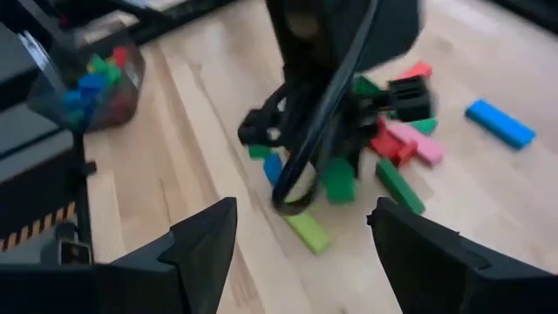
Which half of the picture would contain the blue block located at x=514, y=133, left or right, after a flip that keeps the left and right edges where they are? right
In a mirror-image copy of this photo, is the blue block located at x=514, y=133 to the right or left of the green block located at x=427, y=130? left
With the camera's rightward direction counted as positive, is the sideways correction the gripper needs to line up with the green block located at x=427, y=130 negative or positive? positive
